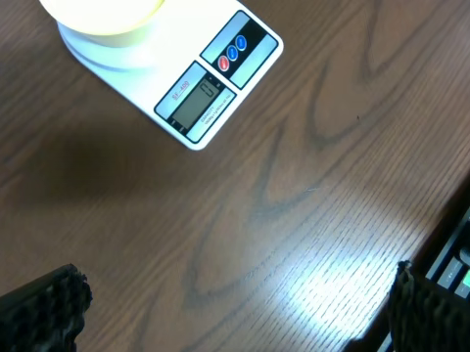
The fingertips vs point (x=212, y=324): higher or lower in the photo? higher
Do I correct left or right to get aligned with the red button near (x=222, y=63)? left
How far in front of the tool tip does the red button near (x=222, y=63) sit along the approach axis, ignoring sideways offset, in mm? 273
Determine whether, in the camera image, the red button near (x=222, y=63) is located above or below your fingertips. above
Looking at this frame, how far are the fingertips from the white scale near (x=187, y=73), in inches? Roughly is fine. 11
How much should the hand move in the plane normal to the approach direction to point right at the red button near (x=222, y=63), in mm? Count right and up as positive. (-20, 33)
